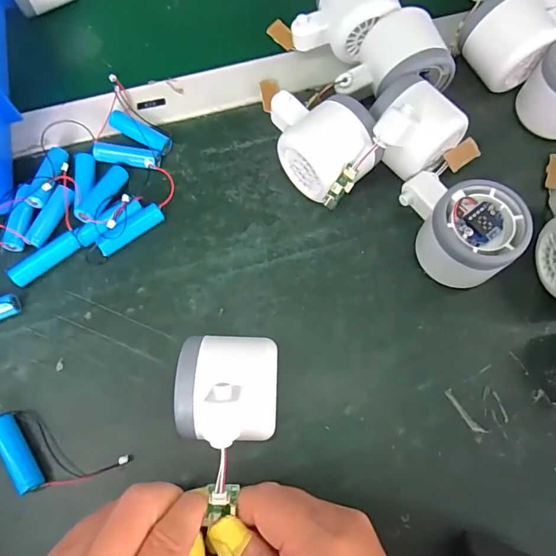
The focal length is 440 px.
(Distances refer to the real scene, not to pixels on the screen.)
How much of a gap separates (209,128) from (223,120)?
0.014m

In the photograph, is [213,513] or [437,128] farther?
[437,128]

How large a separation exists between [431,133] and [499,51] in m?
0.102

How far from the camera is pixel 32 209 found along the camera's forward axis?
0.319 m

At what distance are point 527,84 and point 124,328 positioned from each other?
36.1 centimetres

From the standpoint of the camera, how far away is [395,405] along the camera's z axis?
286 mm

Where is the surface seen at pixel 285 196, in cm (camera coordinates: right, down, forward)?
(0.6, -6.3, 33.8)

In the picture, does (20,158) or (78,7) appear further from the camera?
(78,7)

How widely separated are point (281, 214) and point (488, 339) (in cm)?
17.2

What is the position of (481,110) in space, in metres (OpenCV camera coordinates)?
(0.165, -0.136, 0.356)

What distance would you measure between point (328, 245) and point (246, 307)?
0.250 feet

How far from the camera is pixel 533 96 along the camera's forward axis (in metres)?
0.347

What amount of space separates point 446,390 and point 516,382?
47 mm

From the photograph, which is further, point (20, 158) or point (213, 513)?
point (20, 158)

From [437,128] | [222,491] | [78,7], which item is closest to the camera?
[222,491]

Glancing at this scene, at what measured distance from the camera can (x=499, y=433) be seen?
279 millimetres

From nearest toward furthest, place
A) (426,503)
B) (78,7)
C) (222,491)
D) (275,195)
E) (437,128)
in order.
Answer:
(222,491) < (426,503) < (437,128) < (275,195) < (78,7)

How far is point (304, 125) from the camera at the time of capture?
303 mm

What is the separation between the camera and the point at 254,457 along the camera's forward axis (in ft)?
0.897

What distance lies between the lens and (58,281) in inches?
12.32

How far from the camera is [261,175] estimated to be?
0.343 meters

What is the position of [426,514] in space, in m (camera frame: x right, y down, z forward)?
(0.089, 0.142, 0.264)

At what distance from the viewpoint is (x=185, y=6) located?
17.05 inches
